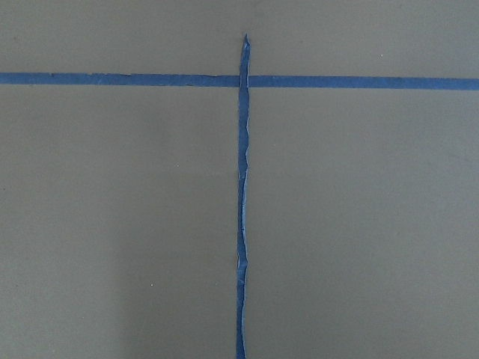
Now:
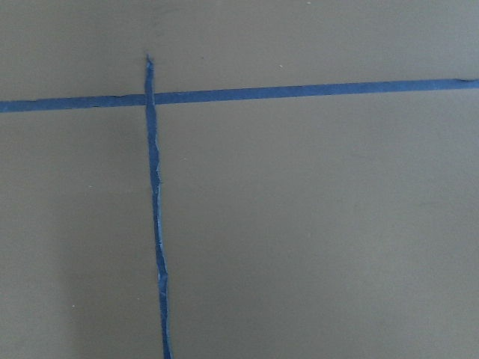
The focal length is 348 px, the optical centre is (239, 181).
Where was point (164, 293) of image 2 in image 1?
[242, 281]
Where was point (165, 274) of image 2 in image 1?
[245, 261]
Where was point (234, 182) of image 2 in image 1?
[322, 172]
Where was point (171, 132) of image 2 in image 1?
[263, 117]
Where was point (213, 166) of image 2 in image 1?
[302, 154]
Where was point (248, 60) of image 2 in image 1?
[349, 46]
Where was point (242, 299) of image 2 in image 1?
[319, 293]
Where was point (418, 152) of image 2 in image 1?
out of view
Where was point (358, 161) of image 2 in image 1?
[452, 159]
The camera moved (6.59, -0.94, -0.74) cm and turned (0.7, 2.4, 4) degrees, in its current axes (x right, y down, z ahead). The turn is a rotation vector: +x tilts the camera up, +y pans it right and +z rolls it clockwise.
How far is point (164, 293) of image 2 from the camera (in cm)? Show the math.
In image 1: (242, 281)
Lens distortion: small
Without the rotation = (242, 281) rotated by (-0.7, -2.4, -4) degrees = (235, 286)
Disparity in x = 235 - 164 = 71 px
Pixels from centre = 235 - 239 = -4 px
Depth = (focal length * move right - pixels from centre * move ahead) / disparity = (348 * 6.59 - (-4) * (-0.74)) / 71 = (2293.32 - 2.96) / 71 = 2290.36 / 71 = 32.3 cm
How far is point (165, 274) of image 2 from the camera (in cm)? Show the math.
In image 1: (245, 261)
Lens distortion: small
Without the rotation = (245, 261) rotated by (-0.7, -2.4, -4) degrees = (236, 265)
Disparity in x = 236 - 165 = 71 px
Pixels from centre = 236 - 239 = -3 px
Depth = (focal length * move right - pixels from centre * move ahead) / disparity = (348 * 6.59 - (-3) * (-0.74)) / 71 = (2293.32 - 2.22) / 71 = 2291.1 / 71 = 32.3 cm
